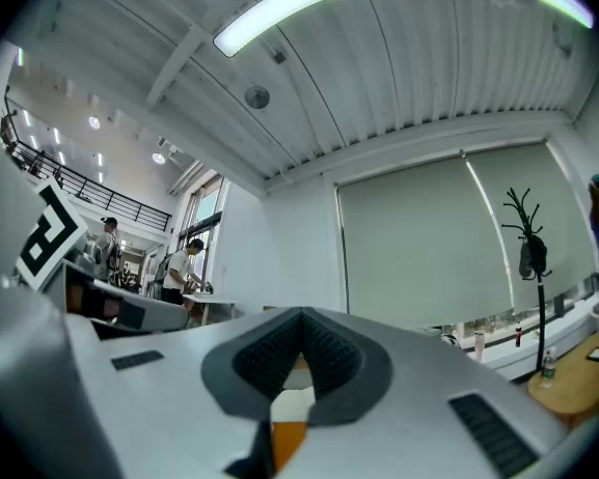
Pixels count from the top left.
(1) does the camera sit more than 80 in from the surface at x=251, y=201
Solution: yes
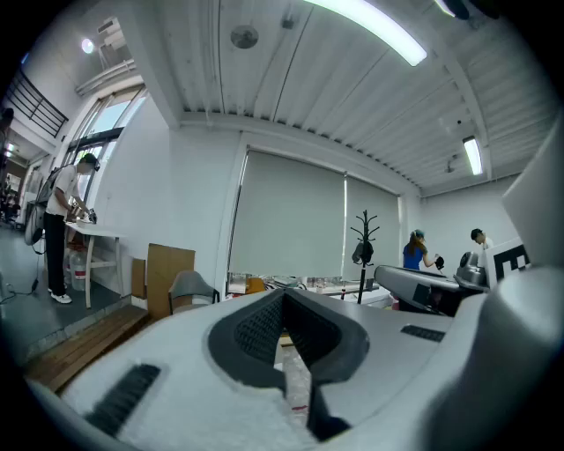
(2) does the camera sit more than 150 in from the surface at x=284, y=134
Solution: no
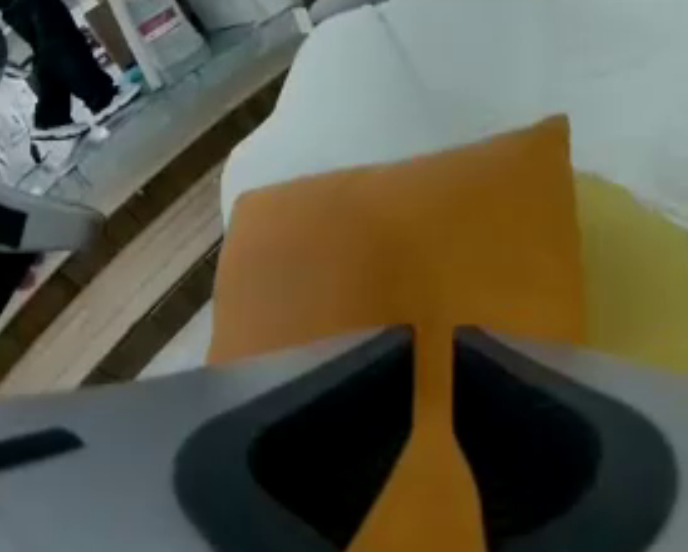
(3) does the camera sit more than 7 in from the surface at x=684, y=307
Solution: yes
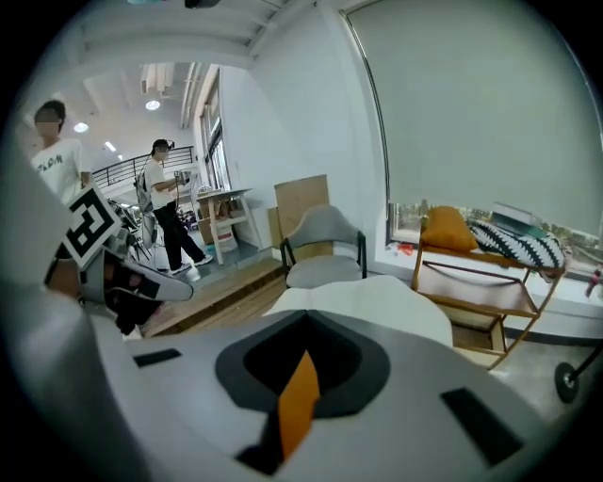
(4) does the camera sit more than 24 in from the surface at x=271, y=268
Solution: yes
